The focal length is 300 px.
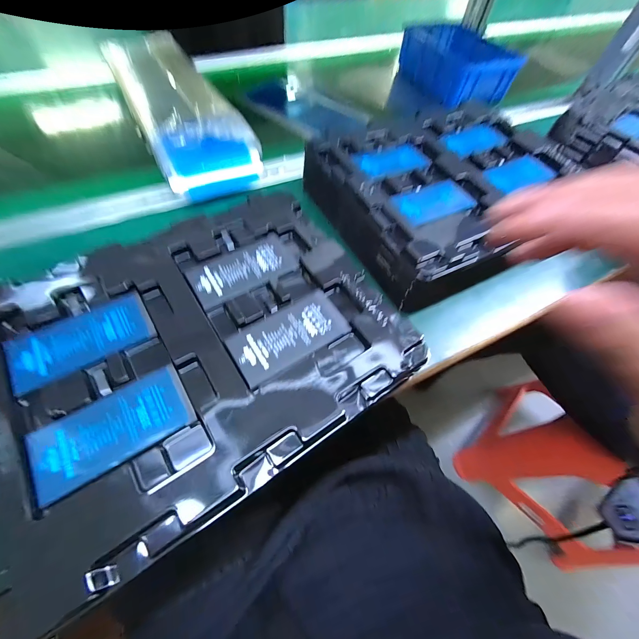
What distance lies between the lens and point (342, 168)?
314 millimetres

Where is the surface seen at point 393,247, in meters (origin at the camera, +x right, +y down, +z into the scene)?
(0.067, -0.065, 0.270)

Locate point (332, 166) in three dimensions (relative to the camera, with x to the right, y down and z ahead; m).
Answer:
(0.014, -0.164, 0.320)

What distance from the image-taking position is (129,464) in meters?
0.172

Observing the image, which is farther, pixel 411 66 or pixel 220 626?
pixel 411 66

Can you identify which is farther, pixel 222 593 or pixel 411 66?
pixel 411 66

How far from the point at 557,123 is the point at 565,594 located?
91.0 cm

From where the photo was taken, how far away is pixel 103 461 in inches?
6.78

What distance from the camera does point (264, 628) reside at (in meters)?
0.264

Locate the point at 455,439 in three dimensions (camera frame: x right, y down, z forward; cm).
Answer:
(43.3, 38.0, 95.1)

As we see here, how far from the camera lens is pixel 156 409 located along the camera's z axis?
0.190 meters

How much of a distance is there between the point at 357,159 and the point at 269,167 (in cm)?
14.5

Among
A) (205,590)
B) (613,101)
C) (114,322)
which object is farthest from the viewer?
(613,101)

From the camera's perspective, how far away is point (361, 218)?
0.296 meters

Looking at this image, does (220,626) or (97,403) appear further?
(220,626)

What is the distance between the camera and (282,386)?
20.5 cm

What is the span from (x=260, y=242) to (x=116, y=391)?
6.23 inches

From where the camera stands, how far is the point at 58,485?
0.540 ft

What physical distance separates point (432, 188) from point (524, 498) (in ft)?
2.832

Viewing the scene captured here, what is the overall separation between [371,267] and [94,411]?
25.8cm

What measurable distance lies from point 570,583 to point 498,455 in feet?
0.893

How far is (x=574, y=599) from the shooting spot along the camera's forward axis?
63.0 cm

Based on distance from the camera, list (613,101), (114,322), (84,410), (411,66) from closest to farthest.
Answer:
1. (84,410)
2. (114,322)
3. (613,101)
4. (411,66)
